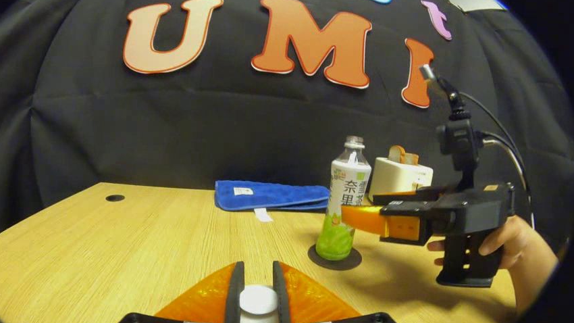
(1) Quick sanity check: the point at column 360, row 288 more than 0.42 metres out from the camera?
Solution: no
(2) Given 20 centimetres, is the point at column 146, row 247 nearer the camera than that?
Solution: no
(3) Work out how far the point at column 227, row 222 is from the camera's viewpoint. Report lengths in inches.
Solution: 17.6
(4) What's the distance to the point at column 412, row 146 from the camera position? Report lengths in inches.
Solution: 27.2
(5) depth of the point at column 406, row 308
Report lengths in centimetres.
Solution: 19.3
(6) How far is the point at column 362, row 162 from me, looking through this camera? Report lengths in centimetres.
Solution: 29.6
